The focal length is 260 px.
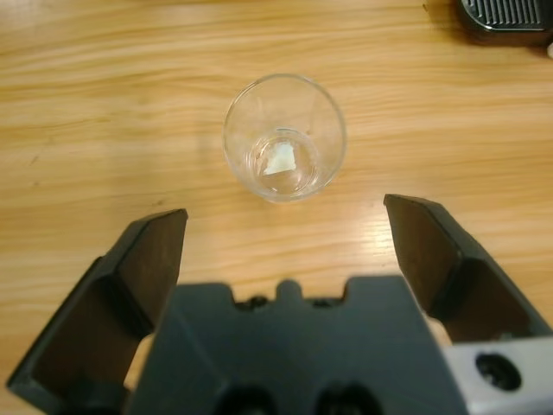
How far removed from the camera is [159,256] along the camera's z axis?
95 mm

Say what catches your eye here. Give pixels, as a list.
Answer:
- empty glass (284, 139)

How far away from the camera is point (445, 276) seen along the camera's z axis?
0.076 metres

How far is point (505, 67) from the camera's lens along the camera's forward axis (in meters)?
0.230

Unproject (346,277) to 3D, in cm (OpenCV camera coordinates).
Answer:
(5.9, 4.9, 23.5)

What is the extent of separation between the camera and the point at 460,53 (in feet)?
0.750

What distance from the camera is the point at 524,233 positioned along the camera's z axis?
0.235 metres

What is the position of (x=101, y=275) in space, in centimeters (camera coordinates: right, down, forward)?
(-4.9, 1.4, 7.0)

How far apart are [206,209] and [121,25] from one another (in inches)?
7.08

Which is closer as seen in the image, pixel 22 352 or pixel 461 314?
pixel 461 314

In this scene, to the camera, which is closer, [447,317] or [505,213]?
[447,317]

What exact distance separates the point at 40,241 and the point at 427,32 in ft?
1.311

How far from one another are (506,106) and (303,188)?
202 millimetres

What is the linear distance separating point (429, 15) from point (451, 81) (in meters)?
0.063

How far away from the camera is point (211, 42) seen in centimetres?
22.6

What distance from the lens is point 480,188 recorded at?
0.234 m

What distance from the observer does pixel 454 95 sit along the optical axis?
0.230 metres
